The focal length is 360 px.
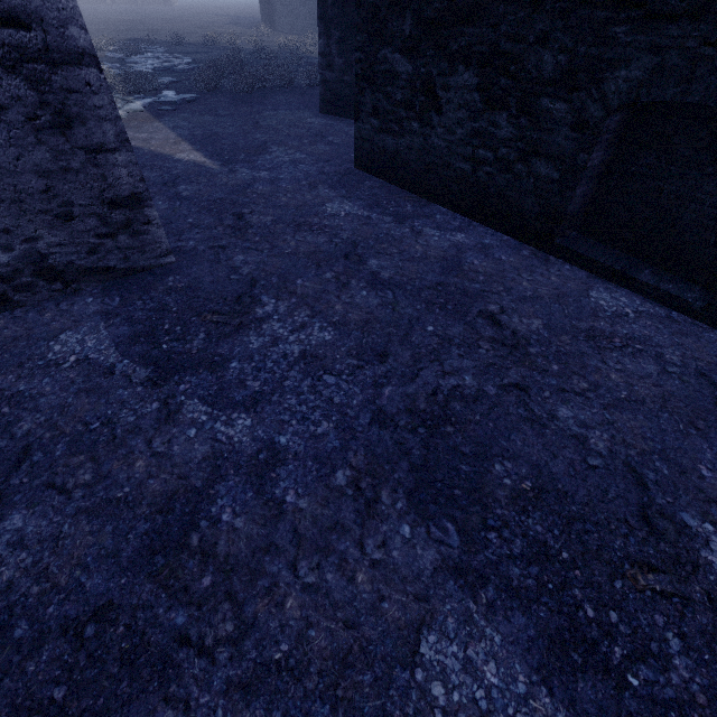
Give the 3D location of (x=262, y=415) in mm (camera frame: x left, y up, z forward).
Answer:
(641, -379, 2400)

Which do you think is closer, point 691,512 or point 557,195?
point 691,512

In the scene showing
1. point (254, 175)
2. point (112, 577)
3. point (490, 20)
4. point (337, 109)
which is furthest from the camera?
point (337, 109)

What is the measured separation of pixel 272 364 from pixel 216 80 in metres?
11.2

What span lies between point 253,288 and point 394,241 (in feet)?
5.67

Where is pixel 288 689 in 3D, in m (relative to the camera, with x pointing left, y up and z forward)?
(0.28, -1.35, 1.46)

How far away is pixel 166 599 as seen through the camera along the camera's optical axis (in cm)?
166

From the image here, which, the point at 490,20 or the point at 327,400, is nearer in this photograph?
the point at 327,400

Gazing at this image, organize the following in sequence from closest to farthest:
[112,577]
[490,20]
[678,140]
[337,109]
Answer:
[112,577], [678,140], [490,20], [337,109]

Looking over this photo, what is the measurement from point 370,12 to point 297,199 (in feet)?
7.72

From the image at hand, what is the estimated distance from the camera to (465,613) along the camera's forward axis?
1.65 meters

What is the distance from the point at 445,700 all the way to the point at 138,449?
2.03 meters

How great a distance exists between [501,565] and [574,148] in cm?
361

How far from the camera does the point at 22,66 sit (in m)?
2.37

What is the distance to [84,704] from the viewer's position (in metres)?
1.42

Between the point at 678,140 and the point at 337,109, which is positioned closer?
the point at 678,140

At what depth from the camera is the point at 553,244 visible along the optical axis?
390 centimetres

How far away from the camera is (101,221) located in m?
3.13

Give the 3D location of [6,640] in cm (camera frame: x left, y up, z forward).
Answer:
(152, -122, 155)

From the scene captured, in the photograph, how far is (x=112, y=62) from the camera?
44.8 feet

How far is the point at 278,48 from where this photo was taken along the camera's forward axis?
59.4 feet

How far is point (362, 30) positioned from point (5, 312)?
5148 millimetres

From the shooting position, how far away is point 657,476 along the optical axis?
7.04 feet
